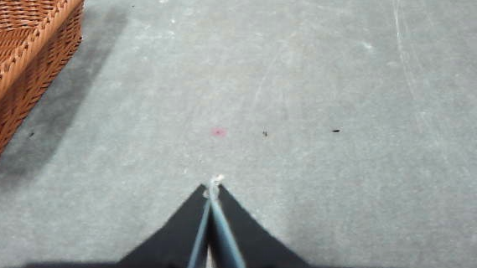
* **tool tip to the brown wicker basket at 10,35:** 41 centimetres
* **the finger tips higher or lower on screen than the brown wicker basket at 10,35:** lower
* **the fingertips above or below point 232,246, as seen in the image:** above
